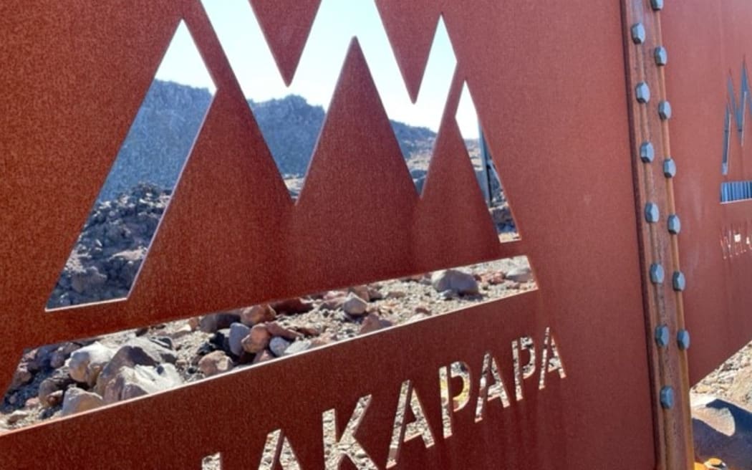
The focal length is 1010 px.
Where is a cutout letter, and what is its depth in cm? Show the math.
Pixel: (346, 439)
Endpoints: (336, 469), (360, 397)
Size in the image = √((360 - 336)² + (469 - 397)²) = 76 px
Real size ≈ 12.0 cm
Depth = focal length × real size / size in the image = 1010 × 12.0 / 76 = 159.5 cm
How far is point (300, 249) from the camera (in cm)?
109.7
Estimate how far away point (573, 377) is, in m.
1.382
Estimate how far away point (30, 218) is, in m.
0.956
